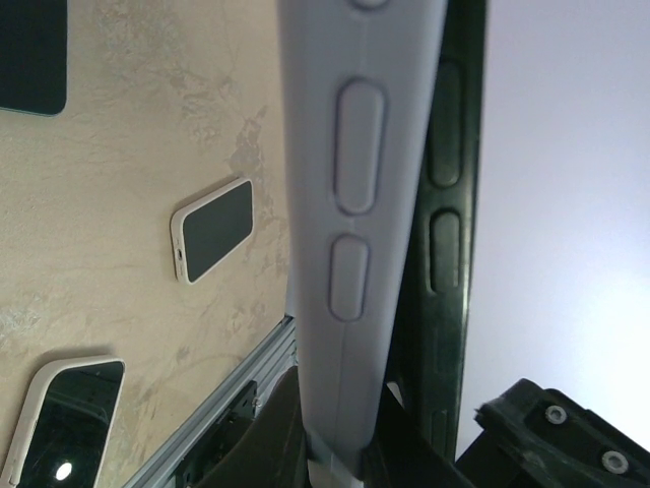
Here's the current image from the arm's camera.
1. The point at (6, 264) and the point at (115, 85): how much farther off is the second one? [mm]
52
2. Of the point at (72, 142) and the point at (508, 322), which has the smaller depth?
point at (72, 142)
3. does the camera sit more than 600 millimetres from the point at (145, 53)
no
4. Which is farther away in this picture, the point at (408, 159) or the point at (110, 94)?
point at (110, 94)
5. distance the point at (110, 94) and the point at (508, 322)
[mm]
714
